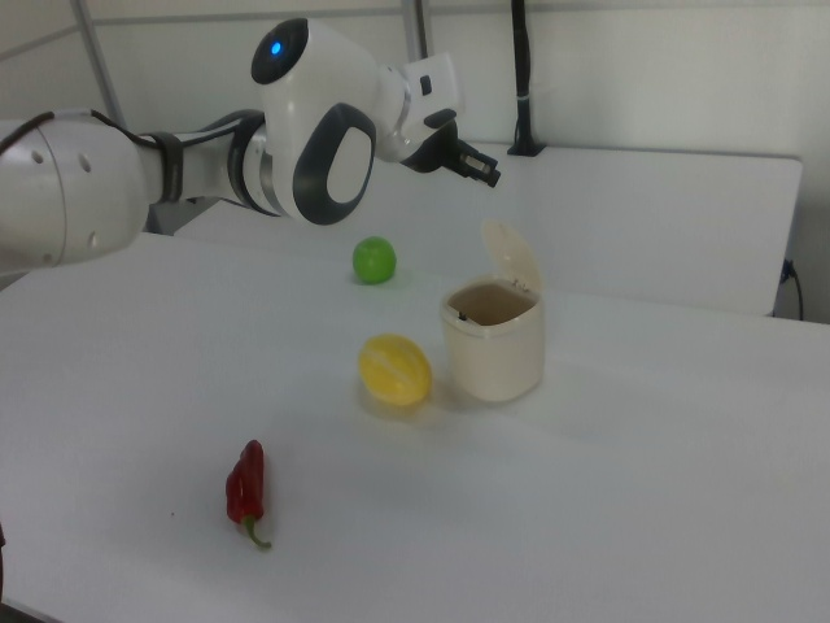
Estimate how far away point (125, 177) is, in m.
0.578
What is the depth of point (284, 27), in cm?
71.3
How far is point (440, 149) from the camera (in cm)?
84.6
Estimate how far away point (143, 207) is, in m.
0.601
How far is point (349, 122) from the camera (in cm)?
72.0
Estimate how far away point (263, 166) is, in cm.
73.5
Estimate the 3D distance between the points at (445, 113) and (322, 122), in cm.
13.6
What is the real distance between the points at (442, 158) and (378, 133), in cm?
10.4
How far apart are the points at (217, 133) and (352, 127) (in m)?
0.149
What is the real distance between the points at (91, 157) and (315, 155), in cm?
20.9
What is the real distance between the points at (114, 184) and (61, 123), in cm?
5.7
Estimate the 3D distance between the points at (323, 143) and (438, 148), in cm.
17.3
